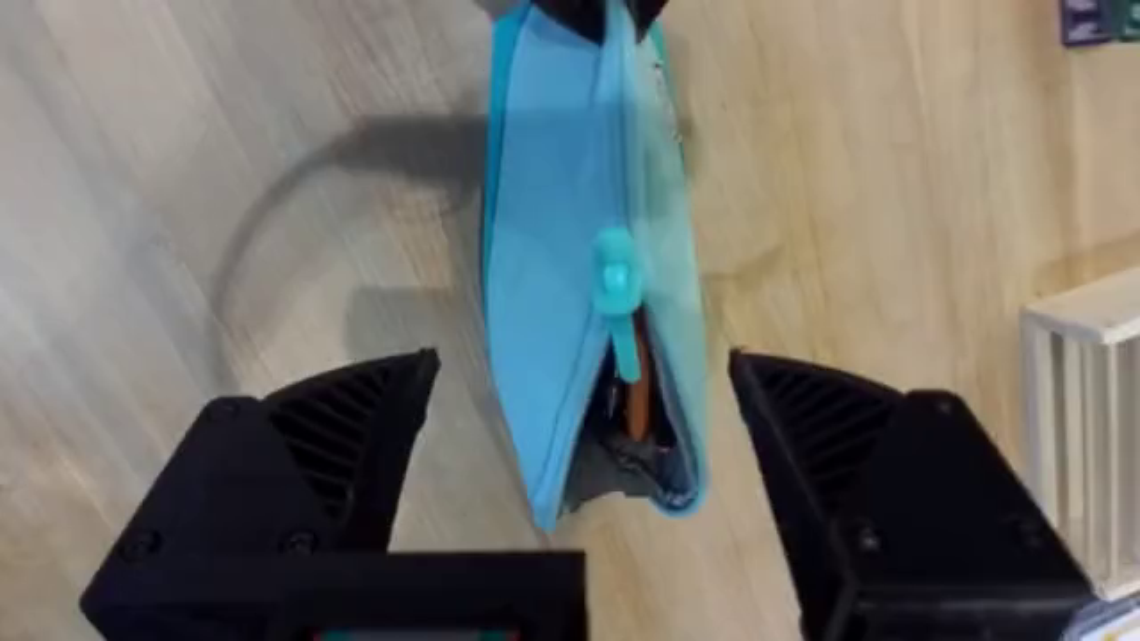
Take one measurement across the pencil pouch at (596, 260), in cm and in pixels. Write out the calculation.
True span ≈ 9.6 cm
Edge pixels: (481, 271), (693, 251)
Span in the image = √((693 - 481)² + (271 - 251)²) = 213 px
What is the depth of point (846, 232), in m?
0.355
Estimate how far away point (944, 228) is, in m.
0.366
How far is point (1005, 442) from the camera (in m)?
0.418
